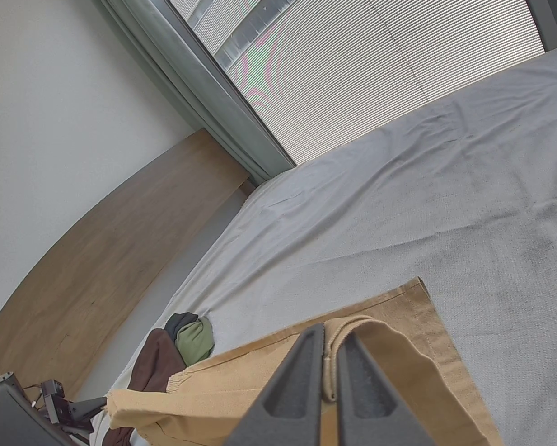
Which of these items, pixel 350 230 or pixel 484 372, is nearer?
pixel 484 372

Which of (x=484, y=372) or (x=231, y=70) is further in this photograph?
(x=231, y=70)

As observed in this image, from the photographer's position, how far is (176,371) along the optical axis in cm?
43.4

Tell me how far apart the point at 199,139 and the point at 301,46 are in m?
0.717

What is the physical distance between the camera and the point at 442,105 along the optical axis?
0.561 m

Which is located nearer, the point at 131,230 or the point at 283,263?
the point at 283,263

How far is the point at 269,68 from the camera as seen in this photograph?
99.2 centimetres

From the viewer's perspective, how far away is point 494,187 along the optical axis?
0.246m

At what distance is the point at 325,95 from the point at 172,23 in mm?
934

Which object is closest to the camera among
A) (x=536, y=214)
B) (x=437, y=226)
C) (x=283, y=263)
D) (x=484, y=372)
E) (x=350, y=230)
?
(x=484, y=372)

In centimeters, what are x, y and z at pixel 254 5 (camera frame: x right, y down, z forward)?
(-16.0, -96.9, 82.0)

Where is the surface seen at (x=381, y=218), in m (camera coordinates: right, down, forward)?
(0.185, -0.007, 0.395)

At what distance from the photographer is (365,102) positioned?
0.887 meters

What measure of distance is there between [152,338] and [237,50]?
1.228 meters

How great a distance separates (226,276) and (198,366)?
0.319 metres

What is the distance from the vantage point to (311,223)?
57.9 cm

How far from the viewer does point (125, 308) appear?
836 millimetres

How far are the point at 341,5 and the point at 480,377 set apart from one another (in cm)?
112.0

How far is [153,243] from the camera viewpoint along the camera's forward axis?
978 millimetres

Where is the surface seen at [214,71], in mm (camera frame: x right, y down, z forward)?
(-366, -780, 1095)

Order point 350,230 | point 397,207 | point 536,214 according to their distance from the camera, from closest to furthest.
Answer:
point 536,214, point 397,207, point 350,230

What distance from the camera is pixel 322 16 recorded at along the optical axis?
0.727 metres

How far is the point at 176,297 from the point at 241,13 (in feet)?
4.143
